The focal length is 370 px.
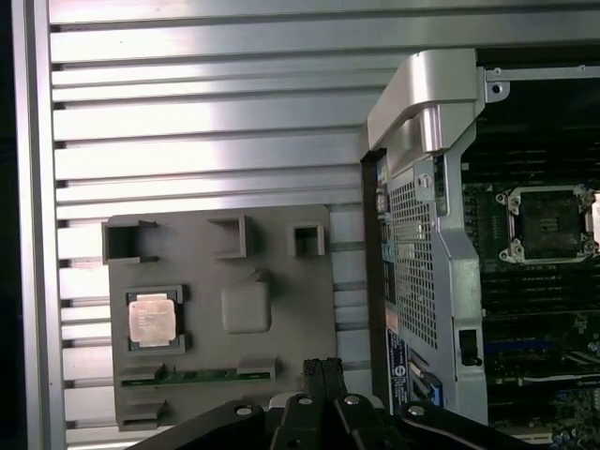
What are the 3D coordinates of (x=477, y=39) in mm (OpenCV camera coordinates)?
(184, -196, 379)

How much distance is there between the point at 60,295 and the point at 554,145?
0.511m

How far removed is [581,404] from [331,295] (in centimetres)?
26.3

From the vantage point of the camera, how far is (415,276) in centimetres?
26.5

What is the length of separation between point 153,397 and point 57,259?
6.60 inches

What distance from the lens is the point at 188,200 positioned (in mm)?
372

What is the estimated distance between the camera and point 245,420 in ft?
0.330

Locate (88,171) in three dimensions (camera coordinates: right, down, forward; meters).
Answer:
(-0.211, -0.059, 0.371)

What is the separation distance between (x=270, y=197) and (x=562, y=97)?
24.9cm

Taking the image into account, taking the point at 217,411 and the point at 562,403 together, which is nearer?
the point at 217,411

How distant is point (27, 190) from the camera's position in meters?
0.366

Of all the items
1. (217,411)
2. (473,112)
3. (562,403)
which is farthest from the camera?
(562,403)

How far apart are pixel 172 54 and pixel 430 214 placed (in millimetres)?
306

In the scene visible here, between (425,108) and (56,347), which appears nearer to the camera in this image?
(425,108)

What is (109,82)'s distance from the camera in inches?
14.71

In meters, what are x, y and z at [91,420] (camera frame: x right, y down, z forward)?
(-0.205, 0.188, 0.363)

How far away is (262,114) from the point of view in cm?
37.5

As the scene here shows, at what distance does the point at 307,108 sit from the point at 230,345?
24.8 cm

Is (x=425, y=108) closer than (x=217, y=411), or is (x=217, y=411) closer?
(x=217, y=411)

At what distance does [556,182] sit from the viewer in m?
0.359

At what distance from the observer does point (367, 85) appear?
0.378 m

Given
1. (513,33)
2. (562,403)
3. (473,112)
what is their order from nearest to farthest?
(473,112) → (562,403) → (513,33)

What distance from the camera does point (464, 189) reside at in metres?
0.352
